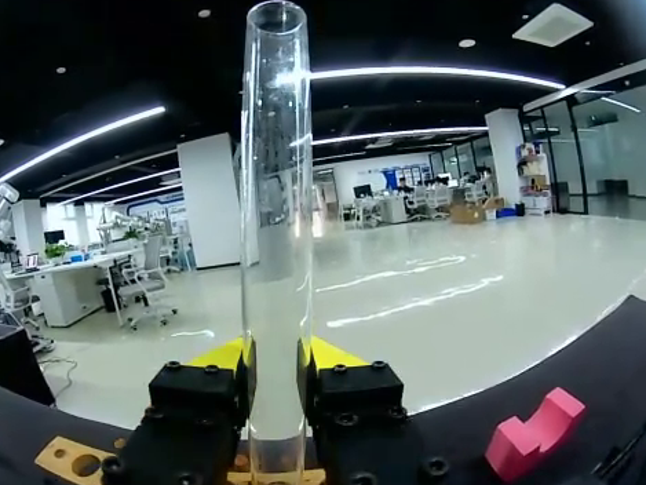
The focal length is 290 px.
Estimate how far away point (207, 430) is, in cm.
6.0
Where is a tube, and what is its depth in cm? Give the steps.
Pixel: (277, 120)
Edges: (243, 263), (310, 263)
Apparent size = 310 − 243 = 67 px
Physical size ≈ 2.1 cm
Depth = focal length × physical size / apparent size = 290 × 2.1 / 67 = 9.1 cm
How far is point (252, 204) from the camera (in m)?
0.087
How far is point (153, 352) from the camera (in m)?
2.068
